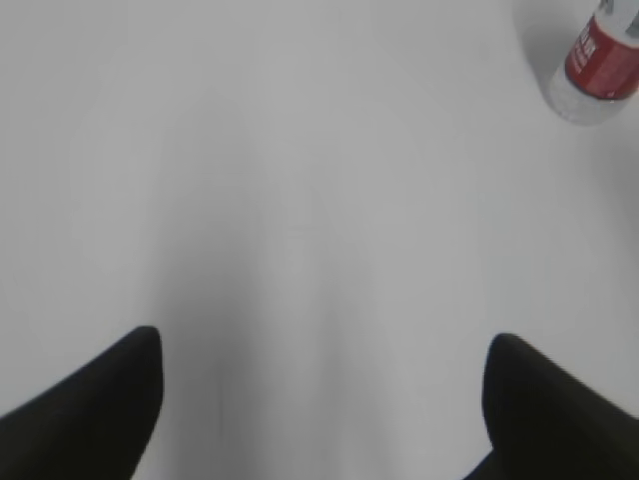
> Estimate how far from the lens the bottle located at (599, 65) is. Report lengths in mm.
~367 mm.
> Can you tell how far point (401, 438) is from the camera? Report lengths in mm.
~316 mm.
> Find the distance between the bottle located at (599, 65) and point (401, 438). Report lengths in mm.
~303 mm.
